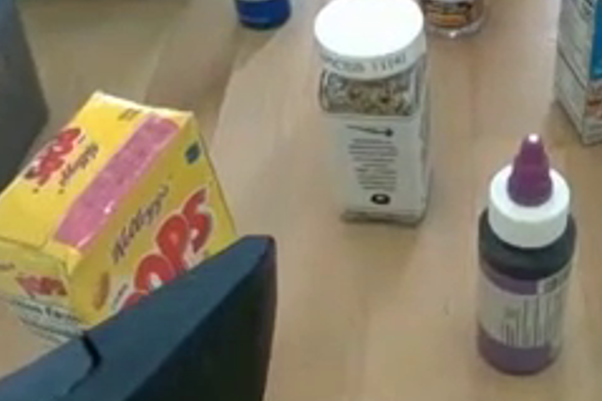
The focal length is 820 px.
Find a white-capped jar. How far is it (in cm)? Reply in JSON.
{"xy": [374, 104], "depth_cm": 34.0}
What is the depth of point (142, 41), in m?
0.52
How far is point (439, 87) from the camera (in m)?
0.47
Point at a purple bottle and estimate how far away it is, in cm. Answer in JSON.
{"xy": [525, 263], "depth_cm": 28.6}
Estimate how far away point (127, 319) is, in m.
0.08
